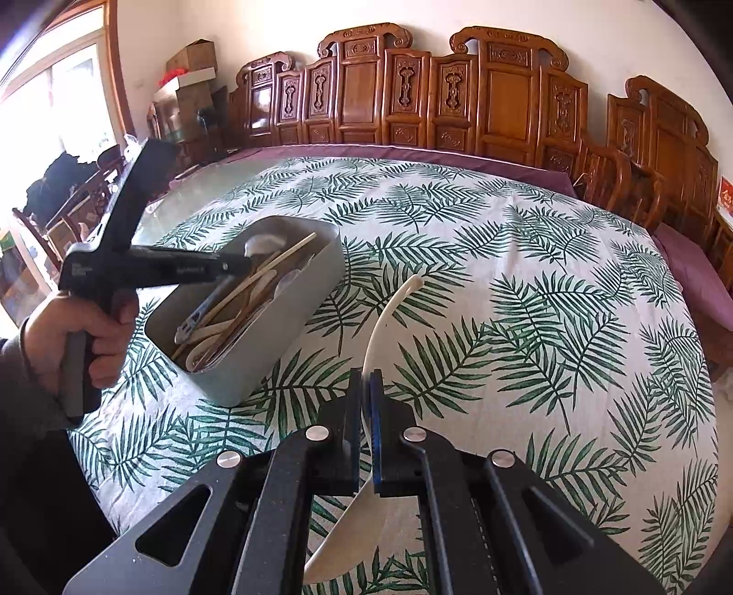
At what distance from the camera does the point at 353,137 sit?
1.219m

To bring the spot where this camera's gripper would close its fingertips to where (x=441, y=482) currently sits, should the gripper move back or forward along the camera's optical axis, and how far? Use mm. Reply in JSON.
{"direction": "back", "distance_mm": 73}

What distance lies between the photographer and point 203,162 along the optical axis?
140.1 centimetres

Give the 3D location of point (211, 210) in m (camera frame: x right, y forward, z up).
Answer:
(-0.325, 0.512, 0.209)

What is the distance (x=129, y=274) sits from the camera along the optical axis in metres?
0.124

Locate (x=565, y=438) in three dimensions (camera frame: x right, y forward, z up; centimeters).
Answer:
(15.3, 15.8, -9.9)

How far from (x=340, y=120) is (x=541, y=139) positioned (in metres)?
0.956

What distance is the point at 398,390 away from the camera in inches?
8.24

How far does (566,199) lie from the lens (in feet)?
1.447

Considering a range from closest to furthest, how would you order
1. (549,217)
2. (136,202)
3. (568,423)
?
(136,202) → (568,423) → (549,217)

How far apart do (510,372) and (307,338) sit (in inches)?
7.06

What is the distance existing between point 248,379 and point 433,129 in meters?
1.241

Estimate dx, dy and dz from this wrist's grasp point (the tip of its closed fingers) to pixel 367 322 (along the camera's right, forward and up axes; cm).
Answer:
(0.1, 13.0, 2.4)

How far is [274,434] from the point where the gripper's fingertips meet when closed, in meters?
0.107

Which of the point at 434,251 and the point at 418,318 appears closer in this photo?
the point at 418,318

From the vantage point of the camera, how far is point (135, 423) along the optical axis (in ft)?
0.618

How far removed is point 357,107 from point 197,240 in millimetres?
1145

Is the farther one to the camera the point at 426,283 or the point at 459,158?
the point at 459,158

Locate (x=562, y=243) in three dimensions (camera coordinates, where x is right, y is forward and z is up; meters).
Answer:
(0.288, 0.331, 0.095)

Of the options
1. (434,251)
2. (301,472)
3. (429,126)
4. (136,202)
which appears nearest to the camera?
(301,472)

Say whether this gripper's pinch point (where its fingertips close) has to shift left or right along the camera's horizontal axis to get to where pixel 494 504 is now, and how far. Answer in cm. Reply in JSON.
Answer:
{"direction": "right", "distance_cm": 3.1}

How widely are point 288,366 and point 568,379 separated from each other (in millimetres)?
245

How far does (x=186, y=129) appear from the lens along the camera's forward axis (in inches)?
51.31

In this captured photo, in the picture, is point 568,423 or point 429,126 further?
point 429,126

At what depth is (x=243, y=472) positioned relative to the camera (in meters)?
0.061

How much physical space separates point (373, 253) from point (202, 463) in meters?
0.283

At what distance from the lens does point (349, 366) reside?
22.7 centimetres
